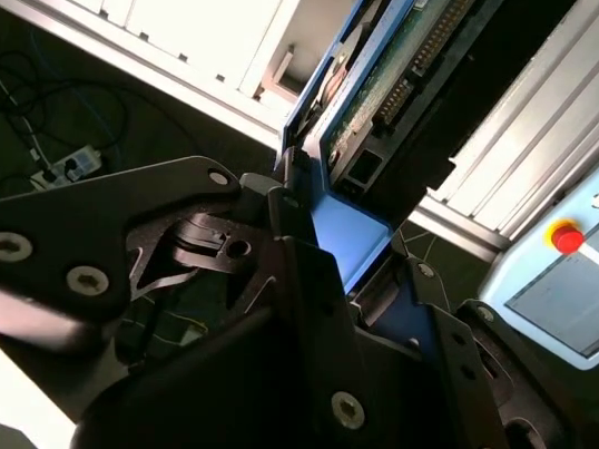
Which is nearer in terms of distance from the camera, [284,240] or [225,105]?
[284,240]

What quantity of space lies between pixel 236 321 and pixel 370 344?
0.03m

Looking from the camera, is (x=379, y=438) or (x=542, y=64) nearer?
(x=379, y=438)

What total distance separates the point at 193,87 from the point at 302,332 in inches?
16.23

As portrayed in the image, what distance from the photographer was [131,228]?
0.272 ft

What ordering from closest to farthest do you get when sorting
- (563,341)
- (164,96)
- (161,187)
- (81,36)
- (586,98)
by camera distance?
1. (161,187)
2. (81,36)
3. (586,98)
4. (563,341)
5. (164,96)

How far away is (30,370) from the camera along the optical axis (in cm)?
6.2

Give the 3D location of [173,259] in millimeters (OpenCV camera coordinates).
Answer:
(-30, 8, 105)

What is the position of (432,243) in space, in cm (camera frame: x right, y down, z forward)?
(46.0, 6.6, 152.8)

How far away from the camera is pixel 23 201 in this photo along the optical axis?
74mm

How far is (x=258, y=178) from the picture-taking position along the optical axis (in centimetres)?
12.8

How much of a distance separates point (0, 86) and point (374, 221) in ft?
4.86

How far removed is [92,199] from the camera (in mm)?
82

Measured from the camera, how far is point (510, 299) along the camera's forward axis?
1.732ft

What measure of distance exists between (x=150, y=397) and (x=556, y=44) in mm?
492

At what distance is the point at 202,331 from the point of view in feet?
5.53

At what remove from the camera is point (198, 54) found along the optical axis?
0.42 m

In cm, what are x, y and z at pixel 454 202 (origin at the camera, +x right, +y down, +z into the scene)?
(17.7, -2.5, 50.4)

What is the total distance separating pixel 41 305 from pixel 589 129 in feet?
1.77

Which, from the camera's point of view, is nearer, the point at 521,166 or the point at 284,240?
the point at 284,240

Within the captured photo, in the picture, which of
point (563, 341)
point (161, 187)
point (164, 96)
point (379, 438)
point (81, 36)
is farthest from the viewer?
point (164, 96)

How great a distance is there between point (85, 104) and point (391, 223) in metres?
1.37

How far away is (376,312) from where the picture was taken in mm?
126
